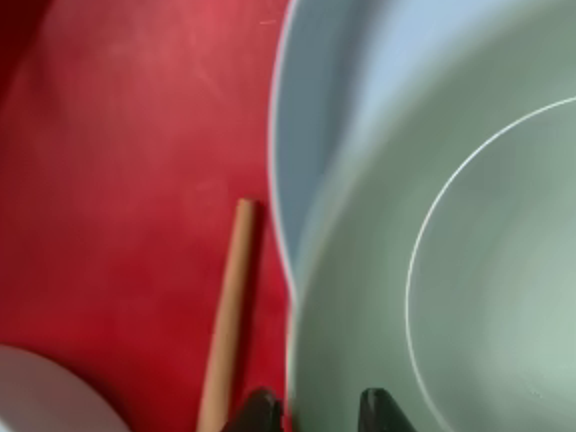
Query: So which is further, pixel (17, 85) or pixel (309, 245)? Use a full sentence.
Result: Seen from the camera, of pixel (17, 85) and pixel (309, 245) the further one is pixel (17, 85).
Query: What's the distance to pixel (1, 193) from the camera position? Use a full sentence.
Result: The z-distance from the camera to pixel (1, 193) is 0.178 metres.
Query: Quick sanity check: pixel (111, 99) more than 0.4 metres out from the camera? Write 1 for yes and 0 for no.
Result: 0
